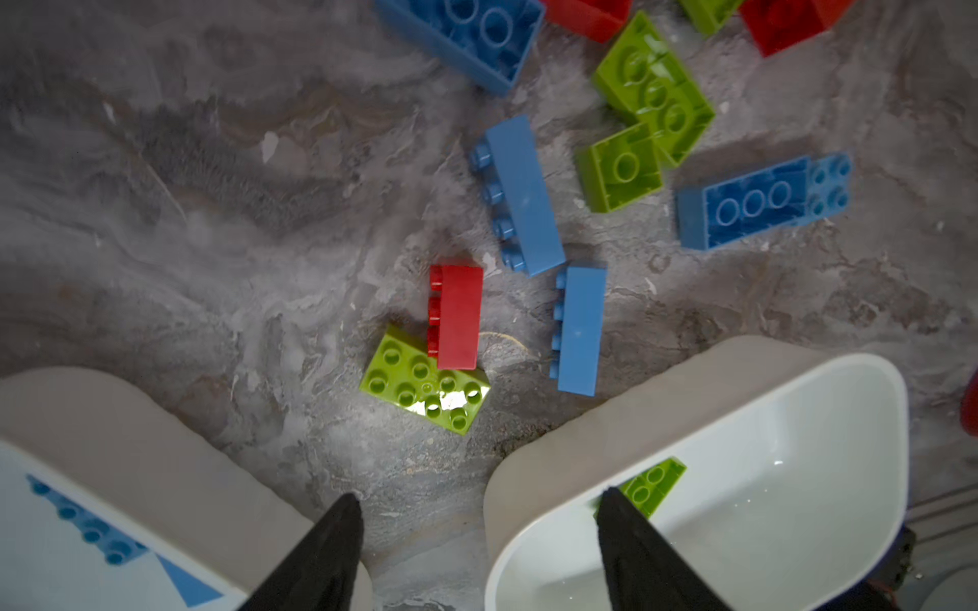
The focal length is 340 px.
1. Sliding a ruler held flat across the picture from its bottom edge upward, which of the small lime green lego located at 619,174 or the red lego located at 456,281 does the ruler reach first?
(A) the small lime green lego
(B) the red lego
(B) the red lego
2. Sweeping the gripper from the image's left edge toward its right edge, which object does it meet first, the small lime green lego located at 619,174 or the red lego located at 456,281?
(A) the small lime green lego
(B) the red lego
(B) the red lego
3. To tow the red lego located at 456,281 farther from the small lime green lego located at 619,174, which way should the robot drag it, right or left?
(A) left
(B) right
(A) left
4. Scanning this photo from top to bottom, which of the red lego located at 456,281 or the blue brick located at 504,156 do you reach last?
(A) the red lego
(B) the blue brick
(A) the red lego
